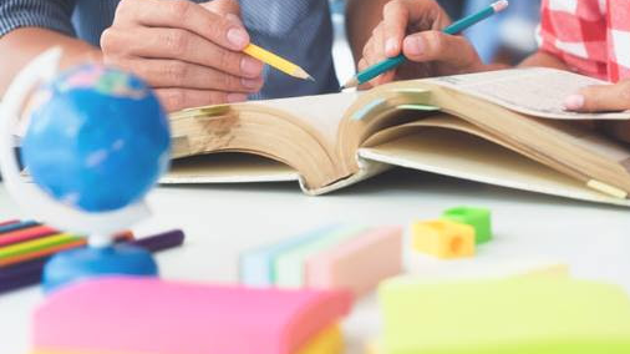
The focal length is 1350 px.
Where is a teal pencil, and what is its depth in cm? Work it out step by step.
Location: (447, 30)
Endpoints: (344, 87), (508, 1)
Apparent size = √((508 - 344)² + (87 - 1)²) = 185 px
Real size ≈ 12.7 cm
Distance from the camera = focal length · real size / apparent size = 1350 · 12.7 / 185 = 92.7 cm
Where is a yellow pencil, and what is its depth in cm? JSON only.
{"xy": [248, 50], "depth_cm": 90.1}
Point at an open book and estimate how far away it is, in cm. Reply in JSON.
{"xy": [430, 140], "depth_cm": 85.2}
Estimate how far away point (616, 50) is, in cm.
117.4
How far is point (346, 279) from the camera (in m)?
0.622
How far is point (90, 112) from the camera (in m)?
0.598
